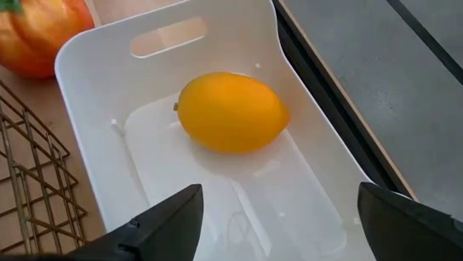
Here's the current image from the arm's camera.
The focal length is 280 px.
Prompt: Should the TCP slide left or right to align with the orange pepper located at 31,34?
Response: Left.

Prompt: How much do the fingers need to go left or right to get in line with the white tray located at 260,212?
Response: Left by 0.4 cm.

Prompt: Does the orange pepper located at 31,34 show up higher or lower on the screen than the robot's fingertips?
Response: Higher.

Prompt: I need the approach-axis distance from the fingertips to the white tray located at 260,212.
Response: 8.4 cm.

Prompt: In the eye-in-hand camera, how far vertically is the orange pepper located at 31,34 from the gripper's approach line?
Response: Up by 6.7 cm.

